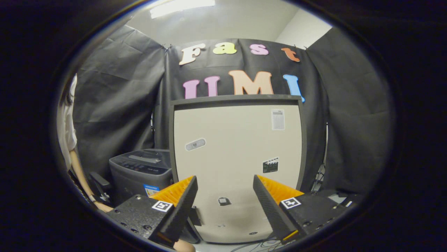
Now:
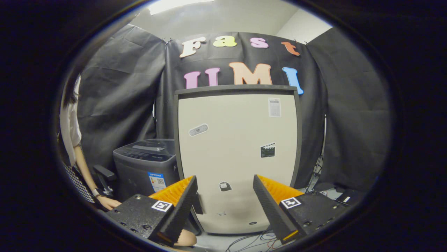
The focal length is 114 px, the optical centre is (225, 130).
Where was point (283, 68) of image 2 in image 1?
[283, 76]
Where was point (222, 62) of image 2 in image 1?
[222, 70]
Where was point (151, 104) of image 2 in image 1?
[149, 112]
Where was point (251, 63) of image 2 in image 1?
[251, 71]
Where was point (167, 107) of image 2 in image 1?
[165, 117]
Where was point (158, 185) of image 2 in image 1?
hidden
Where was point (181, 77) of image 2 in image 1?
[180, 85]
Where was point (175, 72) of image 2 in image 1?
[174, 80]
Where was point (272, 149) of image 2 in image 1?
[275, 164]
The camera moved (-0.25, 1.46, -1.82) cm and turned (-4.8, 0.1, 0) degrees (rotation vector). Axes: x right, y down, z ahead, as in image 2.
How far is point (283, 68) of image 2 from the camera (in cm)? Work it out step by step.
In image 1: (283, 76)
Lens distortion: too large to triangulate
Estimated depth ≈ 53.9 cm
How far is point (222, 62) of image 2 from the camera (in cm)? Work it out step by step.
In image 1: (222, 70)
Lens distortion: too large to triangulate
Estimated depth ≈ 55.8 cm
